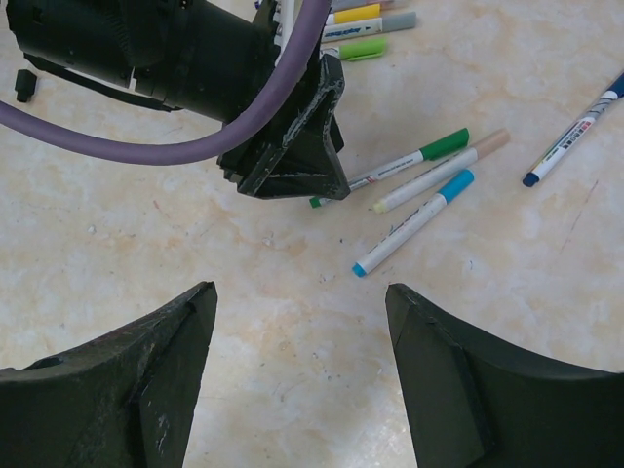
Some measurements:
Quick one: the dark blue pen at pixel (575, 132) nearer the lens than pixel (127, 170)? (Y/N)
Y
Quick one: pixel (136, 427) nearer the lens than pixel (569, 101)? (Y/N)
Y
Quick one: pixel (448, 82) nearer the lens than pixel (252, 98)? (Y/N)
N
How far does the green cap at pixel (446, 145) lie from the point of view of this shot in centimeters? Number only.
31.0
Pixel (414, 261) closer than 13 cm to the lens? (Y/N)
N
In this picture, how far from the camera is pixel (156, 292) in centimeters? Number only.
33.4
